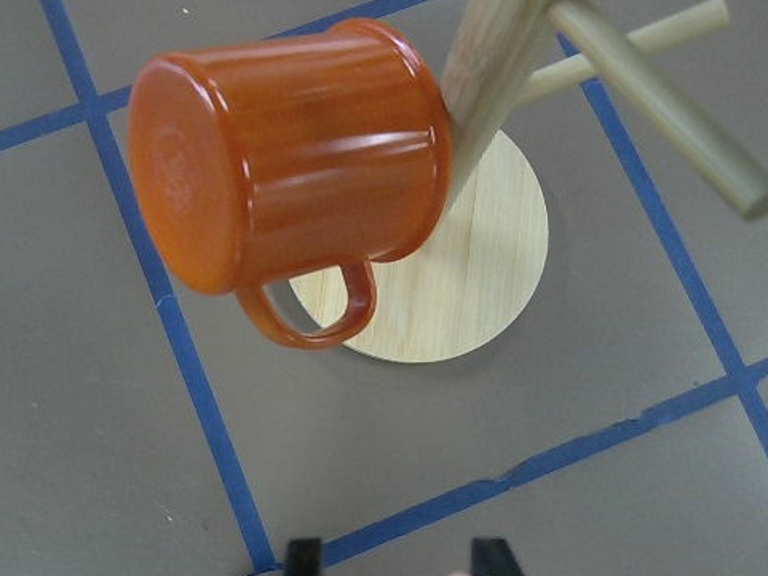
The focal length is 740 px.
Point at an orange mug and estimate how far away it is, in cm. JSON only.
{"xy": [291, 157], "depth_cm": 18.7}
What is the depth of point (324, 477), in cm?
34.1
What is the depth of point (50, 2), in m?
0.374
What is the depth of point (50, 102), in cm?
36.5
